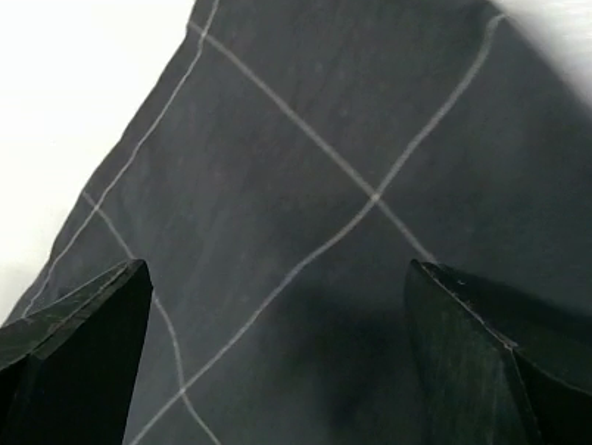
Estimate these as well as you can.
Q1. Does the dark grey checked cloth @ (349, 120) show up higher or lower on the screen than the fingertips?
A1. higher

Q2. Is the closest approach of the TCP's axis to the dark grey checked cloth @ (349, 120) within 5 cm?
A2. yes

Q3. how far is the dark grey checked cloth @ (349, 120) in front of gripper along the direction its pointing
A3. 4.8 cm

